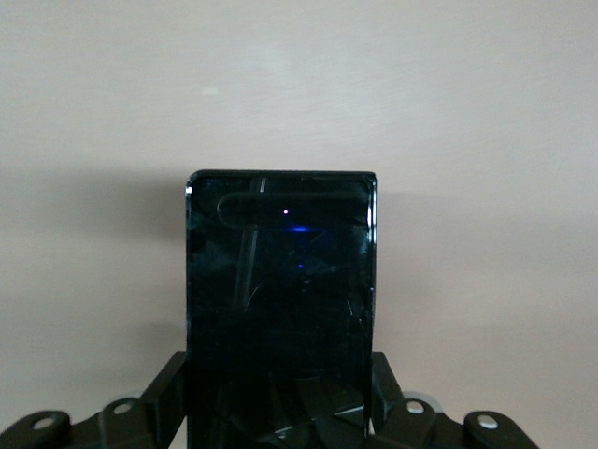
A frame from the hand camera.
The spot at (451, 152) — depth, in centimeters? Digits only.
19.2
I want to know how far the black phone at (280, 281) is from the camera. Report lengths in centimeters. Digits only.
13.2
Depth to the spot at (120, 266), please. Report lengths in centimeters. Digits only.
18.7
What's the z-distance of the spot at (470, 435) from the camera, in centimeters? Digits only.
10.0
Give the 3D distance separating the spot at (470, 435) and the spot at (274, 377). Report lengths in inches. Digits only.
2.6
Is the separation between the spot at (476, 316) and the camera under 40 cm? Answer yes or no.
yes
